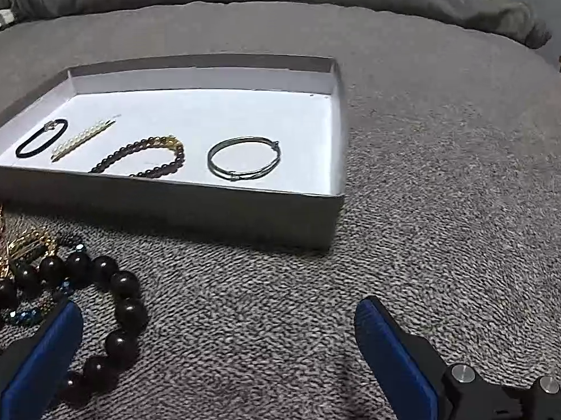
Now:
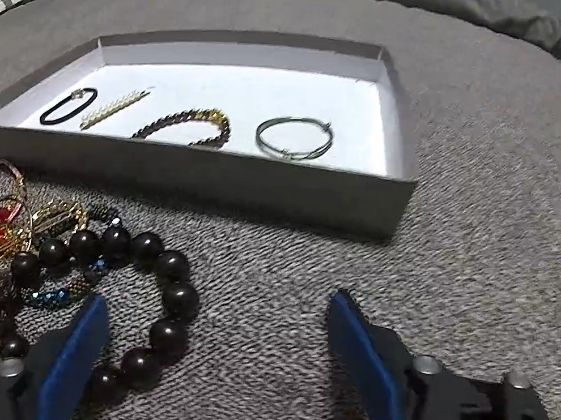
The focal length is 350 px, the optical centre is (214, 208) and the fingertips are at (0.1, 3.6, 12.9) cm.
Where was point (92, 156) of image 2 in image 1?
[60, 188]
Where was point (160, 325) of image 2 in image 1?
[113, 336]
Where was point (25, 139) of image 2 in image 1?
[1, 175]
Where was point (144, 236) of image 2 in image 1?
[101, 260]
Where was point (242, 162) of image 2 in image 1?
[186, 189]
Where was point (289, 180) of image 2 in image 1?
[229, 203]
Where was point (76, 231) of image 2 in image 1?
[46, 257]
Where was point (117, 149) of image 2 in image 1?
[80, 182]
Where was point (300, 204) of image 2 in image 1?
[240, 223]
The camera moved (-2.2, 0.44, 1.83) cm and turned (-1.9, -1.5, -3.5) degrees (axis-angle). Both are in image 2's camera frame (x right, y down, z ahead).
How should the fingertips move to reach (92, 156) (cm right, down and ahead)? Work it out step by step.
Same point in image 1: (60, 188)
Lens distortion: too large to triangulate
Depth ≈ 17.4 cm
Right of the camera ≈ -6.4 cm
Down from the camera ≈ -2.7 cm
Offset = (right, down, depth) − fingertips = (-6.4, -2.7, 17.4) − (0.1, 3.6, 12.9) = (-6.5, -6.3, 4.5) cm
Would the fingertips close on that exact spot? no
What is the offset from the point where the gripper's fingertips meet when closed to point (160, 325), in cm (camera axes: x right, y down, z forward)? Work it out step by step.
Same point in image 1: (113, 336)
Lens distortion: too large to triangulate
Depth ≈ 11.7 cm
Right of the camera ≈ -1.9 cm
Down from the camera ≈ 4.1 cm
Offset = (right, down, depth) − fingertips = (-1.9, 4.1, 11.7) − (0.1, 3.6, 12.9) = (-2.0, 0.5, -1.2) cm
Would the fingertips close on that exact spot? maybe
